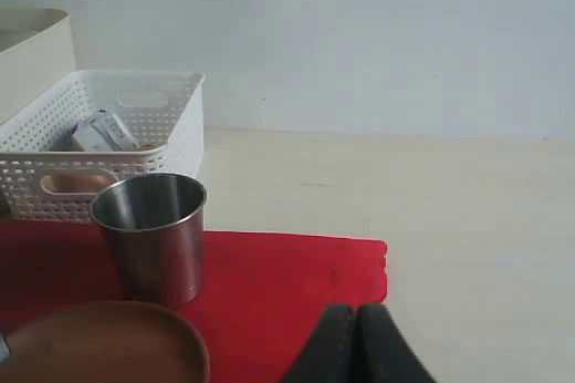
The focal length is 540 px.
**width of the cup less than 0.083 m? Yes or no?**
yes

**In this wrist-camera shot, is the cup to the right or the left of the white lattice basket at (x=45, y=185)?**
right

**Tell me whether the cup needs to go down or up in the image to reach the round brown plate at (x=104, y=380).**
down

